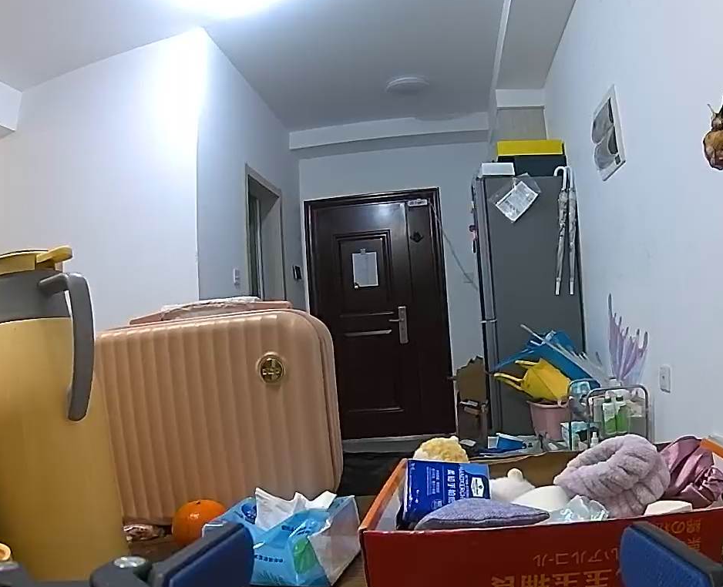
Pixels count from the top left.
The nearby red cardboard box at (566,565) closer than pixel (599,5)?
yep
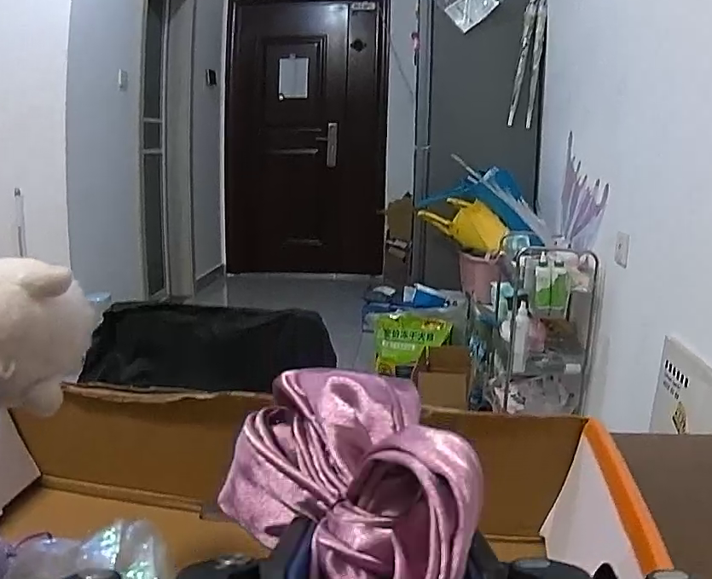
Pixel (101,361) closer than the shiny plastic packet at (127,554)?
nope
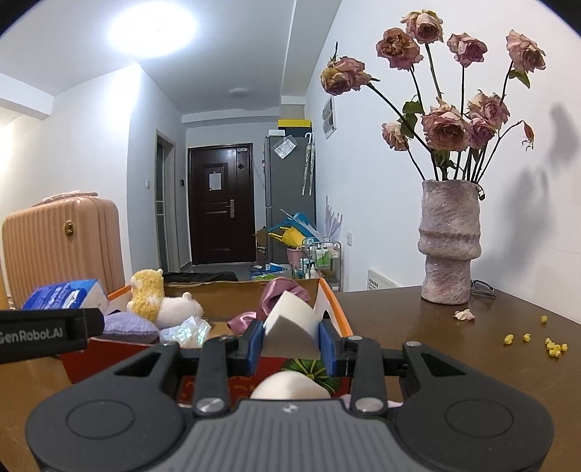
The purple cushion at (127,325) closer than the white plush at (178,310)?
yep
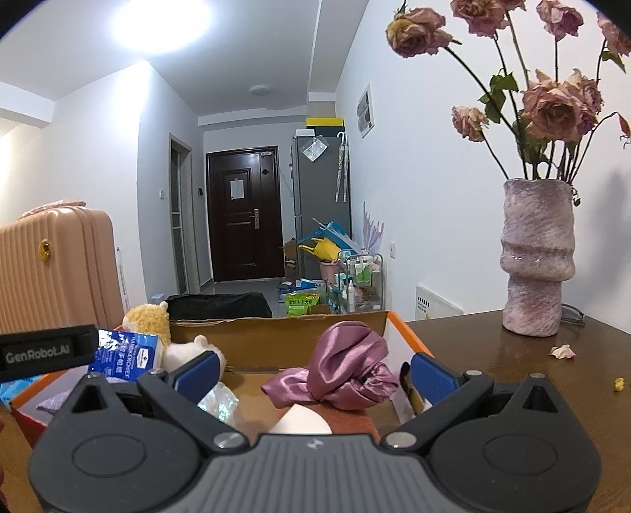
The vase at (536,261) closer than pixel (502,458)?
nope
